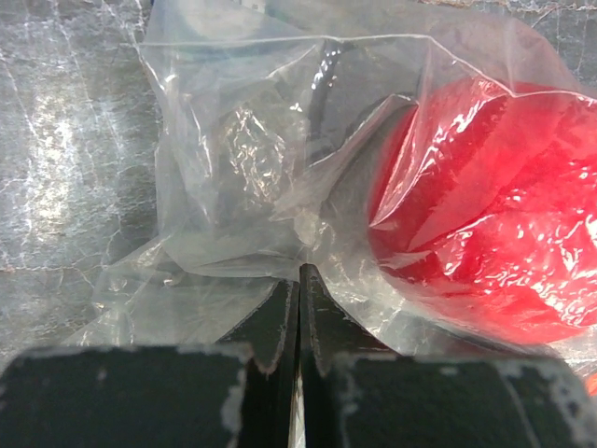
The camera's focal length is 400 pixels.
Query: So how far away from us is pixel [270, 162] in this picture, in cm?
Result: Approximately 13.6 centimetres.
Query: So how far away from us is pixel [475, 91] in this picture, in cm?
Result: Approximately 10.9 centimetres.
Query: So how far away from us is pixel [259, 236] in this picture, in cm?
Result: Approximately 14.1 centimetres.
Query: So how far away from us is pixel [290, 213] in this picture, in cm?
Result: Approximately 14.2 centimetres.
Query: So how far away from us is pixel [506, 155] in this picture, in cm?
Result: Approximately 10.2 centimetres.
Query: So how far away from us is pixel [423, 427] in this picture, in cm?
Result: Approximately 3.0 centimetres.
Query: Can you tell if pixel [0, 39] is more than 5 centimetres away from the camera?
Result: Yes.
